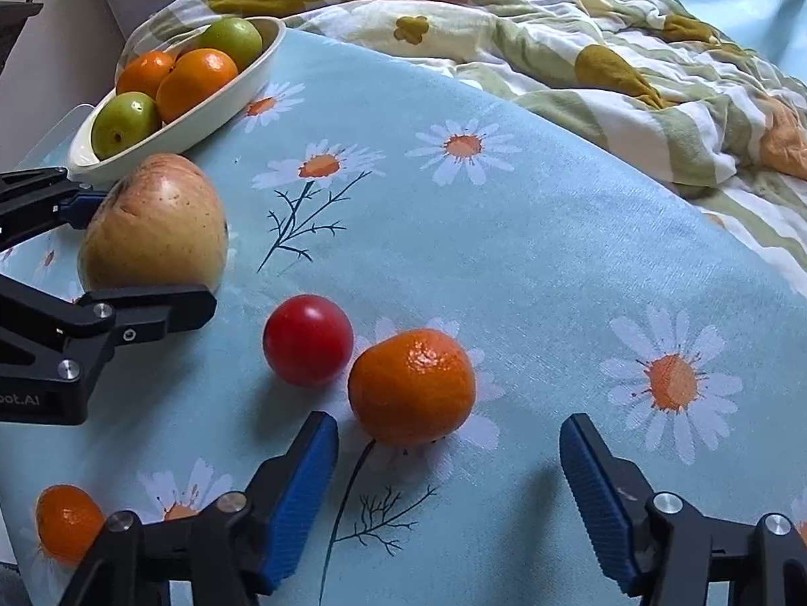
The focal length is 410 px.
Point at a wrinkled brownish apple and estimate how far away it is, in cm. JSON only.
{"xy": [157, 229], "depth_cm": 11.3}
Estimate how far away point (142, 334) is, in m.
0.108
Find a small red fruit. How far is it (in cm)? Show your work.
Position in the image: (305, 332)
Edges: (308, 294), (308, 386)
Size in pixels = 386 - 294 = 92 px
Physical size ~ 2.9 cm
Distance from the camera = focal length * physical size / size in pixels = 410 * 2.9 / 92 = 12.9 cm
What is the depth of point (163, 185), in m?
0.116
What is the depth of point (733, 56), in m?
0.563
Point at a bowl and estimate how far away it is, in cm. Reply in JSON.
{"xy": [228, 100], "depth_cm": 20.0}
